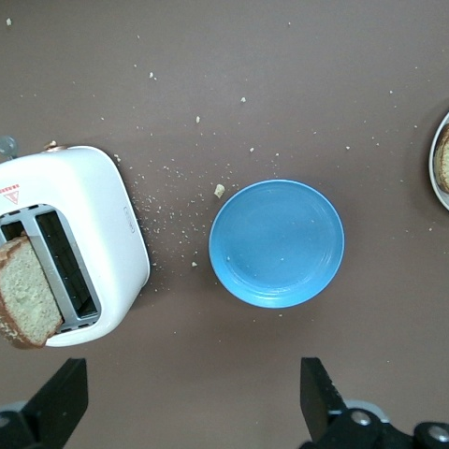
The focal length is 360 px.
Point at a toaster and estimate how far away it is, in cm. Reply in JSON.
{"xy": [62, 195], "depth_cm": 37.8}
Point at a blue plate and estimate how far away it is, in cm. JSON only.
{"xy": [276, 238], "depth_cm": 54.6}
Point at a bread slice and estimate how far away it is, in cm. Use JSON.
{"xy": [22, 308], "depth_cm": 35.9}
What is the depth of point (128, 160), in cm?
52.5
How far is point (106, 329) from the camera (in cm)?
42.0
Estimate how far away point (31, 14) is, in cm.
47.8
